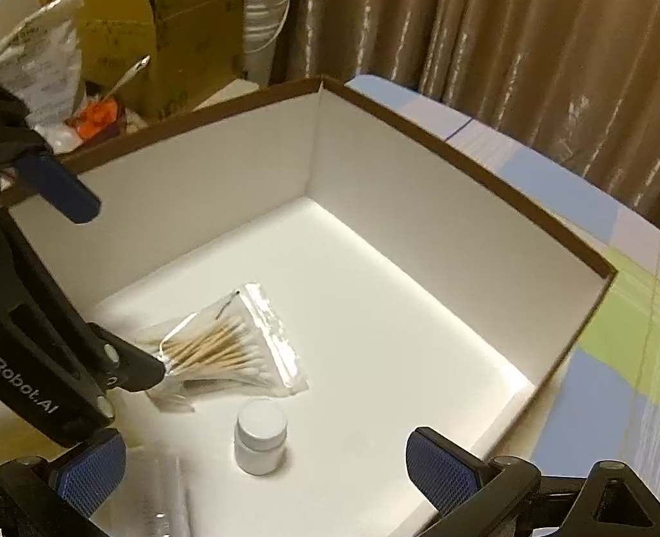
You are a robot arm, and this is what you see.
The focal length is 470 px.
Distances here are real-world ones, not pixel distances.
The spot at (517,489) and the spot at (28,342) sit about 0.117 metres from each other.
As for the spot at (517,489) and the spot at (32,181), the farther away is the spot at (32,181).
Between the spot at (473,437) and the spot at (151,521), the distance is 0.194 metres.
